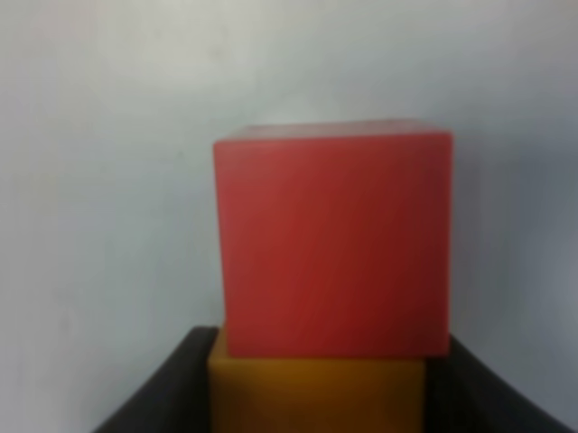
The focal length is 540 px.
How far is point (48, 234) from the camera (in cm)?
13.0
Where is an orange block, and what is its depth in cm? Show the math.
Pixel: (316, 392)
Opposite edges: (209, 381), (424, 381)
Apparent size = 424 - 209 = 215 px
Physical size ≈ 3.9 cm
Depth = focal length · physical size / apparent size = 540 · 3.9 / 215 = 9.8 cm
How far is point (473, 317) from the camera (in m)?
0.134
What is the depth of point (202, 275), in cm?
13.2
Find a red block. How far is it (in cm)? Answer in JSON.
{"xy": [334, 262], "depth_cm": 9.2}
